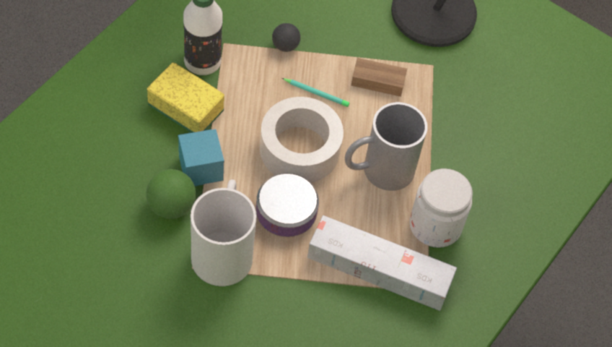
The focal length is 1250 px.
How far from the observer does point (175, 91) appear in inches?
69.39

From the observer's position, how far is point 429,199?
1.635 m

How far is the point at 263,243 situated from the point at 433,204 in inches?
9.39

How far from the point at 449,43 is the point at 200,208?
1.665 feet

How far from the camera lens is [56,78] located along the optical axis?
1.812 meters

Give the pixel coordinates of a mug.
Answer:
(387, 157)

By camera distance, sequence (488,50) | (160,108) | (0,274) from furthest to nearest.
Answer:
(488,50) → (160,108) → (0,274)

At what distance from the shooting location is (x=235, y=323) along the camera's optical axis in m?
1.629

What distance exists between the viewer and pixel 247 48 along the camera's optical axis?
186.3 centimetres

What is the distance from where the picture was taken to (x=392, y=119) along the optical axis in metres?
1.724

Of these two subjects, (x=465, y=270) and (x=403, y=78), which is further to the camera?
(x=403, y=78)

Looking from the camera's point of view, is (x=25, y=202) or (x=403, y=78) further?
(x=403, y=78)

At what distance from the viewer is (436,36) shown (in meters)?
1.882

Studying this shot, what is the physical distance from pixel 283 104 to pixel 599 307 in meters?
1.022

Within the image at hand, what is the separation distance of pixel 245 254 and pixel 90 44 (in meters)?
0.452

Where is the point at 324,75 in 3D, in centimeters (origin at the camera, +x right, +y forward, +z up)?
(2.7, 184.7, 14.5)

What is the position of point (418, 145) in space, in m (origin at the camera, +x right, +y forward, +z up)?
(0.150, 1.668, 0.037)

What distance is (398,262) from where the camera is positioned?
1645 millimetres
